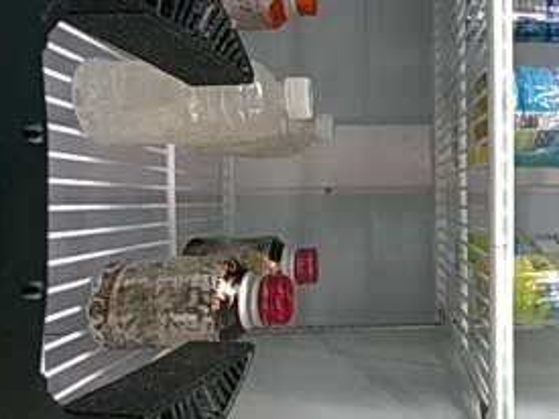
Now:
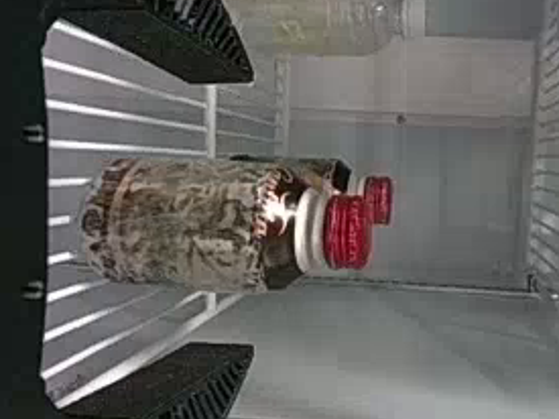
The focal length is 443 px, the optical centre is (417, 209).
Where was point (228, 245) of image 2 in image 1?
[193, 317]
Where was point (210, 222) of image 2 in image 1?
[180, 303]
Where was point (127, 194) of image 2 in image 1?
[121, 288]
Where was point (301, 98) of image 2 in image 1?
[245, 179]
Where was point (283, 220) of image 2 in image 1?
[230, 297]
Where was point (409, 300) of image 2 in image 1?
[341, 340]
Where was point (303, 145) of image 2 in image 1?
[249, 217]
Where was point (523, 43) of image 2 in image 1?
[422, 127]
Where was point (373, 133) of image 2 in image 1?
[306, 203]
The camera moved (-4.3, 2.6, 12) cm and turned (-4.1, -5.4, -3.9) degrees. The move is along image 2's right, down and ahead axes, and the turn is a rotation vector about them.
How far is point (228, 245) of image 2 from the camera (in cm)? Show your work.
Same point in image 1: (193, 317)
Lens distortion: small
Corrected for the turn = (193, 317) rotated by (4.1, 5.4, 3.9) degrees = (240, 267)
Parallax in y = 267 - 245 = 22 px
Pixels from centre = 267 - 209 = 58 px
Depth = (focal length × move down - pixels from centre × move ahead) / parallax = (443 × 2.6 - 58 × 12) / 22 = (1151.8 - 696) / 22 = 455.8 / 22 = 20.7 cm
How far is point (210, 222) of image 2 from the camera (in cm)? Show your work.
Same point in image 1: (180, 303)
Lens distortion: small
Corrected for the turn = (180, 303) rotated by (4.1, 5.4, 3.9) degrees = (229, 253)
Parallax in y = 253 - 222 = 31 px
Pixels from centre = 253 - 209 = 44 px
Depth = (focal length × move down - pixels from centre × move ahead) / parallax = (443 × 2.6 - 44 × 12) / 31 = (1151.8 - 528) / 31 = 623.8 / 31 = 20.1 cm
